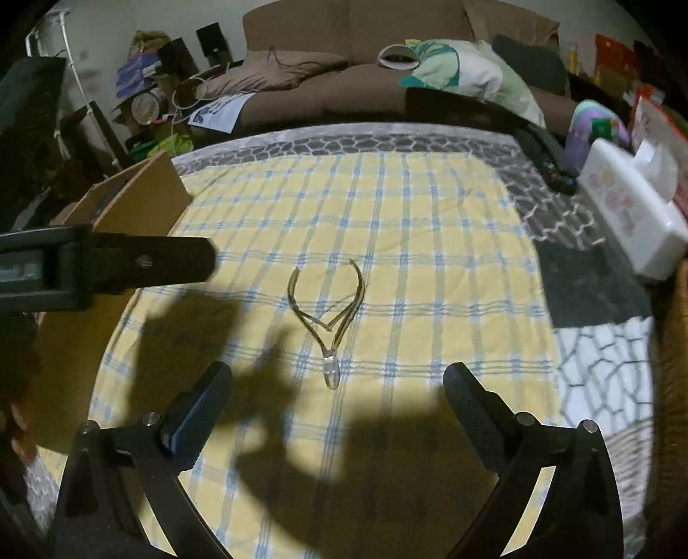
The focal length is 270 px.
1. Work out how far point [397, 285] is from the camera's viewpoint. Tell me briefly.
The camera sees point [397, 285] at a depth of 7.6 in.
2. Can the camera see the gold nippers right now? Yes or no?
yes
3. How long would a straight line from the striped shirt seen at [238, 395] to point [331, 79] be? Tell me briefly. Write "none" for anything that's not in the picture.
none
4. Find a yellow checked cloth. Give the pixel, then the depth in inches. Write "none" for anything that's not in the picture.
[430, 240], 8.4 in
